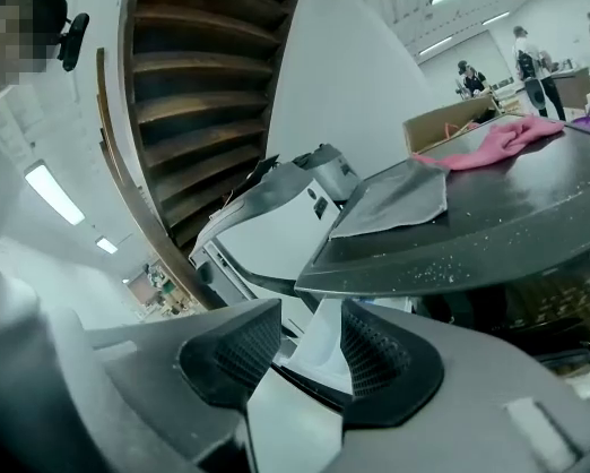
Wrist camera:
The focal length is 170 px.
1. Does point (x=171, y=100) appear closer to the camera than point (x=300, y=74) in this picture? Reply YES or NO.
YES.
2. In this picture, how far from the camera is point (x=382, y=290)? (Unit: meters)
0.177m.
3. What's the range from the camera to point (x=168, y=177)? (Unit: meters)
1.099m.
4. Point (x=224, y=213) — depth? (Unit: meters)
0.592m.
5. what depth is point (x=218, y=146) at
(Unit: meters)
1.262m.
